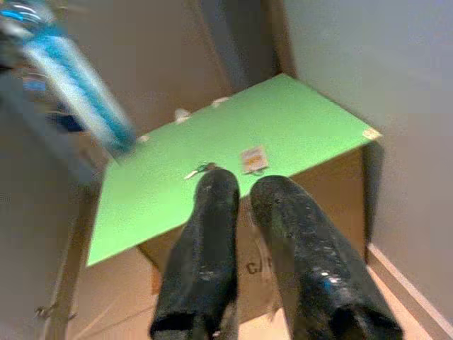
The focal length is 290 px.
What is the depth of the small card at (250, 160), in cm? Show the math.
Physical span ≈ 5.0 cm
Opposite edges: (242, 163), (265, 157)
Apparent span = √((265 − 242)² + (163 − 157)²) = 24 px
Depth = focal length × physical span ÷ apparent span = 290 × 5.0 ÷ 24 = 60.4 cm
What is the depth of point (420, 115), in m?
0.43
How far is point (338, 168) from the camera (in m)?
0.57
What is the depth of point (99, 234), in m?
0.61
